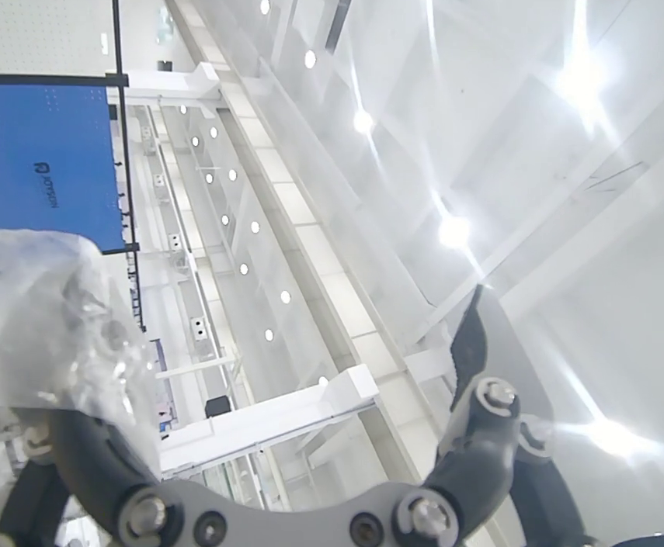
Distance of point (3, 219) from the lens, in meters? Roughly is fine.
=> 2.2
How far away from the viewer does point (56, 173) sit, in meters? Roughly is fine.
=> 2.1
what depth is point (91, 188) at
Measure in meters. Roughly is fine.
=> 2.3
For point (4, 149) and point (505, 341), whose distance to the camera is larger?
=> point (4, 149)
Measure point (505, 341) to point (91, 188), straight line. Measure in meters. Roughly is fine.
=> 2.8
